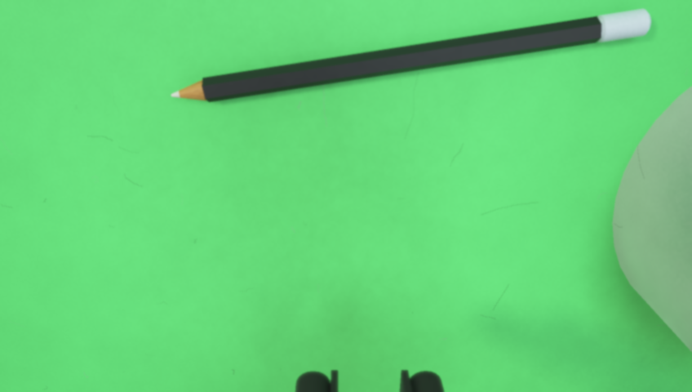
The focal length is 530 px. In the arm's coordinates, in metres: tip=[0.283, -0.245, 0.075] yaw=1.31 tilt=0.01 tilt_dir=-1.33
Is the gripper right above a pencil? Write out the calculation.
Pencil: pixel (420, 56)
Spot straight below the gripper: (358, 244)
Offset right in the picture ≈ 0.017 m
Offset up in the picture ≈ 0.068 m
Picture right, in the arm's axes = (cos(yaw), sin(yaw)) = (cos(1.31), sin(1.31)) = (0.258, 0.966)
Picture up, in the arm's axes = (-sin(yaw), cos(yaw)) = (-0.966, 0.258)
Move = offset right * picture right + offset up * picture up = 0.017 * (0.258, 0.966) + 0.068 * (-0.966, 0.258) = (-0.061, 0.034) m
Target = tip + move = (0.283, -0.245) + (-0.061, 0.034) = (0.222, -0.211) m
Length of the move = sqrt((-0.061)^2 + 0.034^2) = 0.070 m
Lined up (within 0.02 m)? 0.070 >= 0.02, so no
